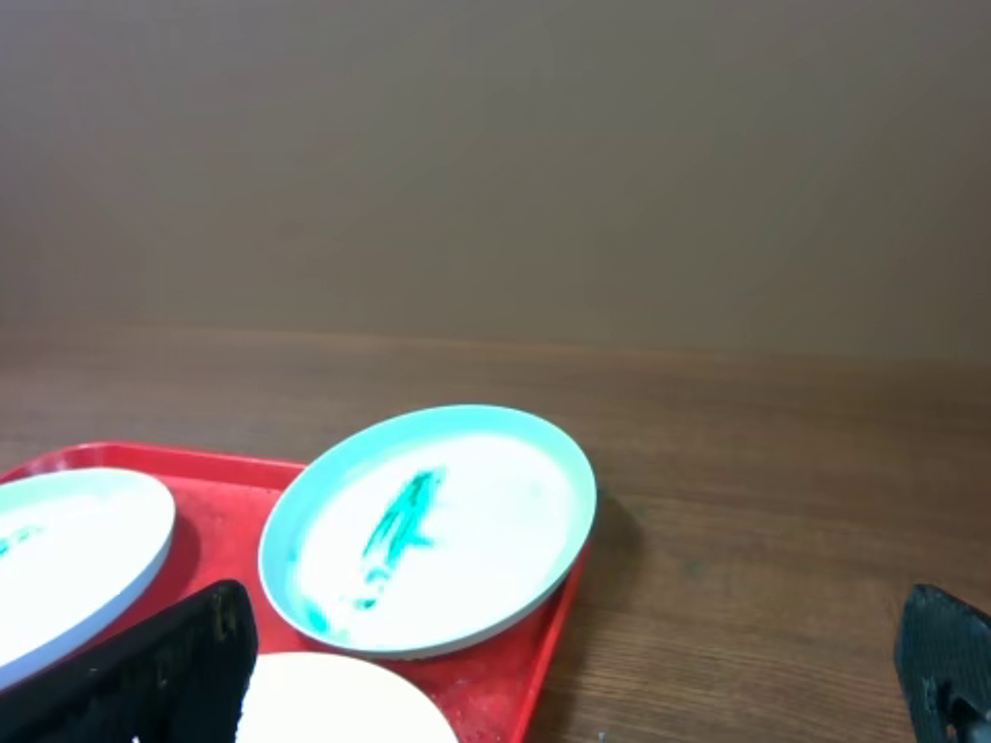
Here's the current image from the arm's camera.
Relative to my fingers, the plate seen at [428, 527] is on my left.
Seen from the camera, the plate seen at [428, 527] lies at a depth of 37.7cm.
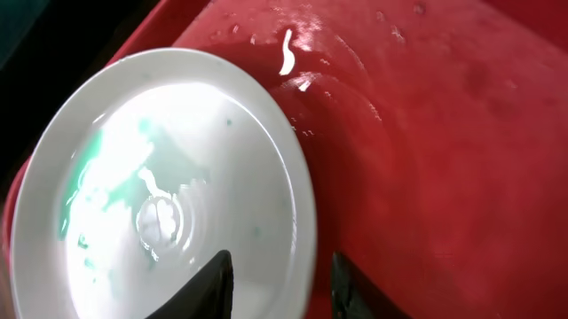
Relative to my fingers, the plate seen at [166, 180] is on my left.
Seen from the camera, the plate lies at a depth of 15.1cm.
